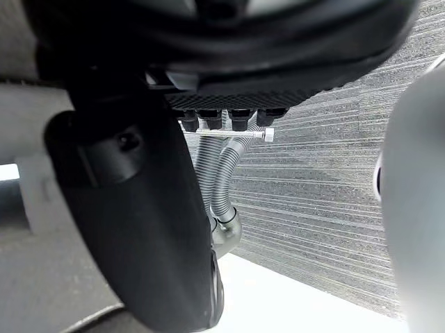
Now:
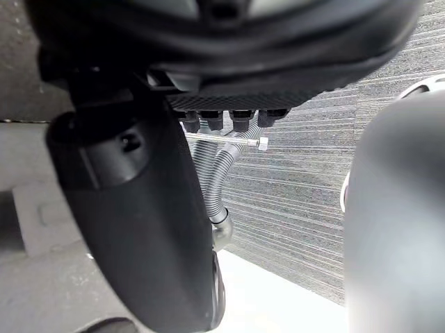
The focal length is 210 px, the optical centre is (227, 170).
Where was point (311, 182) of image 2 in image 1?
[319, 178]
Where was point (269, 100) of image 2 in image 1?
on the gripper
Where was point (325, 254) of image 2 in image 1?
[339, 253]
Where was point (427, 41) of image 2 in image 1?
[427, 27]
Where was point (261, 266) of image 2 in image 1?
[273, 269]
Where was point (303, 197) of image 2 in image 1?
[311, 194]
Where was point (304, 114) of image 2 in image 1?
[306, 110]
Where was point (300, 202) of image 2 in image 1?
[309, 200]
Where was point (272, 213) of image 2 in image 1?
[280, 213]
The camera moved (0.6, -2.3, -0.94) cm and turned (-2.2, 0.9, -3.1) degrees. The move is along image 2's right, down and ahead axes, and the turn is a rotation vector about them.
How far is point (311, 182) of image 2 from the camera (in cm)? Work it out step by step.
Same point in image 1: (319, 178)
Lens distortion: small
With the camera's turn undone = (319, 178) rotated by (2.2, -0.9, 3.1) degrees = (315, 175)
Disparity in y = 175 - 182 = -7 px, too small to triangulate
Depth by eye ≈ 67.3 cm
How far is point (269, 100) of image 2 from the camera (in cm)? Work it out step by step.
Same point in image 1: it moves with the camera, so can't triangulate
Depth by eye ≈ 6.8 cm
